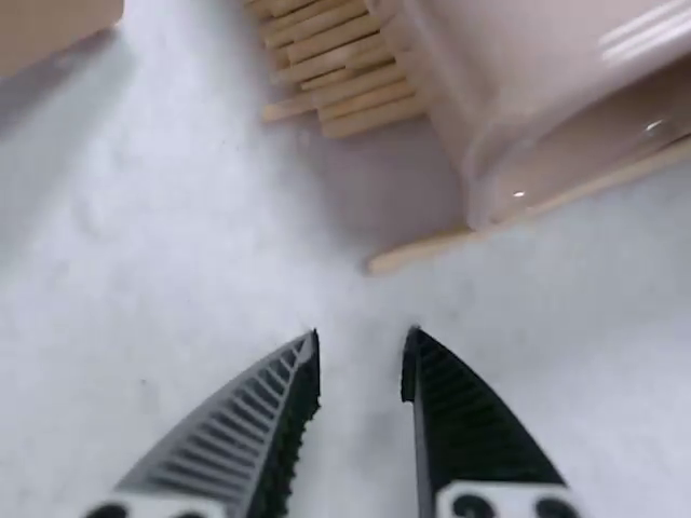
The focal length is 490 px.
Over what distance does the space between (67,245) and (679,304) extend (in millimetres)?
190

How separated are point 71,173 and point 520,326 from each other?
6.32 inches

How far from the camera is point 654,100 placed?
13.2 centimetres

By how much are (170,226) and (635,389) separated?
0.481ft

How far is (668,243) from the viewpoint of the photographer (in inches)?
5.13

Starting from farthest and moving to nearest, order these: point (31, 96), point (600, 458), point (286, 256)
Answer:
point (31, 96), point (286, 256), point (600, 458)

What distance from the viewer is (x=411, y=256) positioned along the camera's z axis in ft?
0.469

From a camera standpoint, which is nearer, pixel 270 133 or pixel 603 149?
pixel 603 149

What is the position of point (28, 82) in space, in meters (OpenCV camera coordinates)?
(-0.121, -0.068, 0.186)

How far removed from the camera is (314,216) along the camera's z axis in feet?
0.504

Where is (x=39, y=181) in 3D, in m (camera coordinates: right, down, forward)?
(-0.112, -0.029, 0.179)

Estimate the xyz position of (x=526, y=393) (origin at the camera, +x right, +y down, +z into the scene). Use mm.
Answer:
(49, 36, 133)

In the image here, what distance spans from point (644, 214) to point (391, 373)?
3.23 inches

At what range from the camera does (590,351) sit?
0.131 m

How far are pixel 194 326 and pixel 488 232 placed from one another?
96mm

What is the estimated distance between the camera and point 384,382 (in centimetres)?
14.2

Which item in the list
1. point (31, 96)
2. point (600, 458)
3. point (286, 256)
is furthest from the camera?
point (31, 96)

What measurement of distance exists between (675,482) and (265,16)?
0.594 feet

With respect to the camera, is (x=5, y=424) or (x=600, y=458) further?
(x=5, y=424)

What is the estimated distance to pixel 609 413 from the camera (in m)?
0.128

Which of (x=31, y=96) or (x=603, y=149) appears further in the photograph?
(x=31, y=96)

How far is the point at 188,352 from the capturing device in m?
0.157

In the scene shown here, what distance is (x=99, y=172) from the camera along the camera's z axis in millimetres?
174
